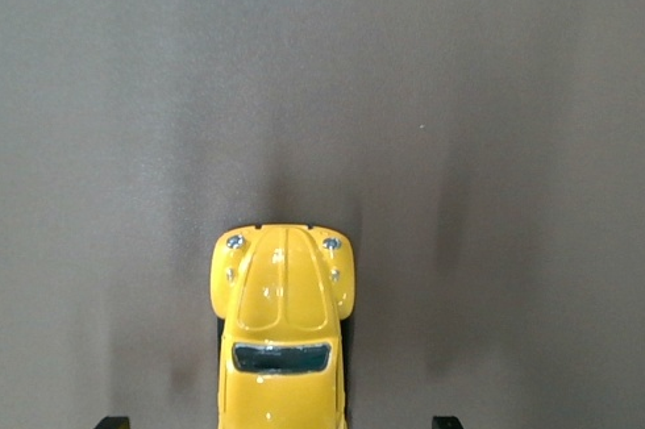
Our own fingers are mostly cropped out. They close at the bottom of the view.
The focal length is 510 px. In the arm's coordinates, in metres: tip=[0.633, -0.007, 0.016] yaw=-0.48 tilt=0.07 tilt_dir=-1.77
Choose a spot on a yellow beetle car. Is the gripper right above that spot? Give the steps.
Yellow beetle car: pixel (282, 277)
Where the gripper would land: (282, 426)
Error right in the image ≈ 0.001 m
Error up in the image ≈ 0.049 m
Image right, in the arm's axes = (cos(yaw), sin(yaw)) = (cos(-0.48), sin(-0.48)) = (0.887, -0.462)
Image up, in the arm's axes = (-sin(yaw), cos(yaw)) = (0.462, 0.887)
Move = error right × image right + error up × image up = 0.001 × (0.887, -0.462) + 0.049 × (0.462, 0.887) = (0.024, 0.043) m
Goal = tip + move = (0.633, -0.007) + (0.024, 0.043) = (0.657, 0.036) m
Distance to move = √(0.024² + 0.043²) = 0.049 m
Lined up (within 0.02 m)? 0.049 ≥ 0.02, so no
